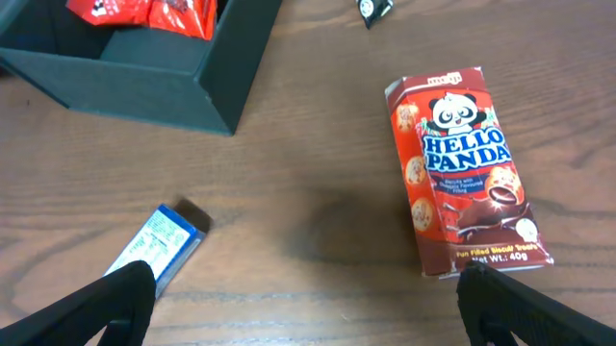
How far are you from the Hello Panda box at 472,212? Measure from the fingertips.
0.141 metres
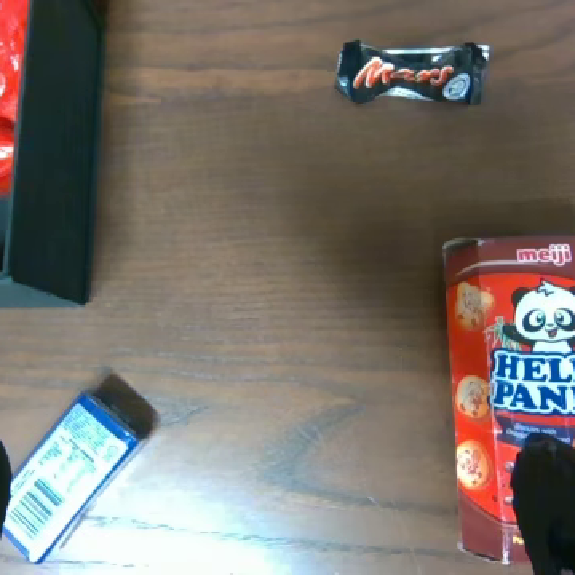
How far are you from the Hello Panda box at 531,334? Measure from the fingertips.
0.182 metres
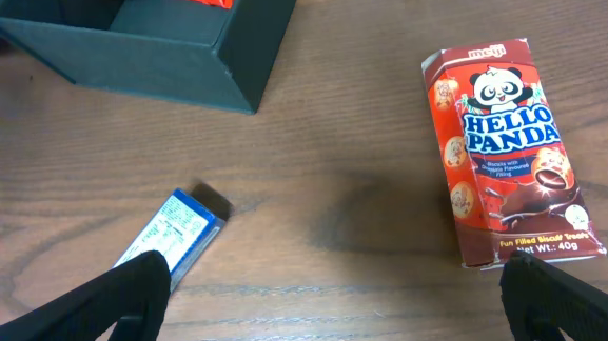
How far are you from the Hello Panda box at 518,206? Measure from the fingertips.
0.139 metres
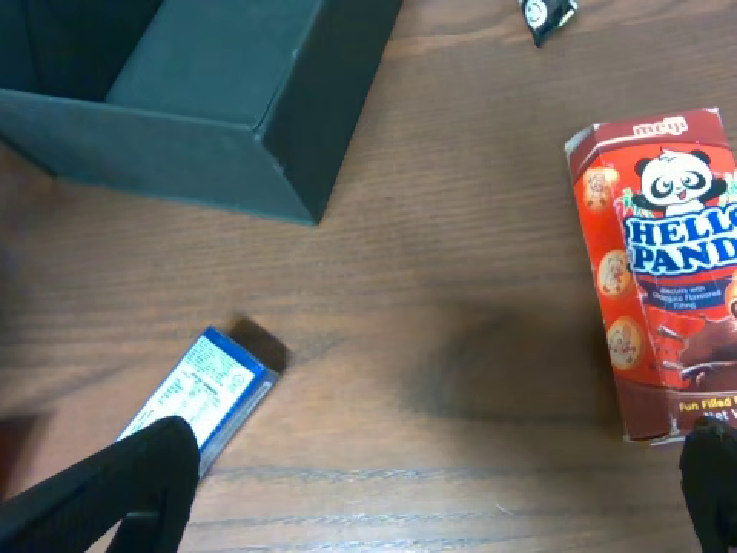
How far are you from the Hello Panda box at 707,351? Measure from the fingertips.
0.140 metres
